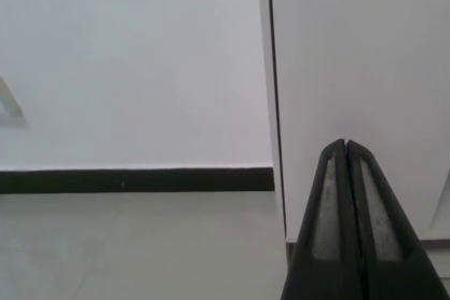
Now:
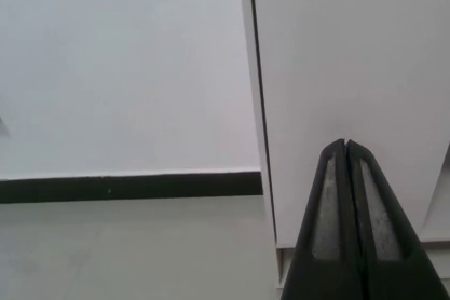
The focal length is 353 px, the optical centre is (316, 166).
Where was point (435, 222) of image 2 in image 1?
[443, 221]
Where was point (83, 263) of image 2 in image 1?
[98, 253]
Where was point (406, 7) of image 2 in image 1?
[419, 8]
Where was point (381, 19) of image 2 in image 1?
[394, 20]
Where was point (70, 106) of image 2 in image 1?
[88, 100]
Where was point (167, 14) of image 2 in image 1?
[184, 12]
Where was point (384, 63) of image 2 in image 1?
[396, 62]
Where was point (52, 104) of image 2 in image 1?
[70, 98]
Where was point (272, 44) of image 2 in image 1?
[287, 43]
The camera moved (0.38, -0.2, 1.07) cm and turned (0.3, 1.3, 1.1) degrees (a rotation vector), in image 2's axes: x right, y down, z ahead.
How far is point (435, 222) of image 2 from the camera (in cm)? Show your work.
Same point in image 1: (443, 221)
Lens distortion: small
With the camera's turn undone = (443, 221) rotated by (-0.3, -1.3, -1.1) degrees = (435, 220)
Disparity in y = 220 - 222 = -2 px, too small to triangulate
Depth ≈ 68.0 cm
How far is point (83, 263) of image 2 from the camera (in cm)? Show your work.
Same point in image 1: (98, 253)
Lens distortion: small
With the camera's turn undone = (98, 253) rotated by (-0.3, -1.3, -1.1) degrees = (88, 261)
Disparity in x = 88 - 83 = 5 px, too small to triangulate
Depth ≈ 77.2 cm
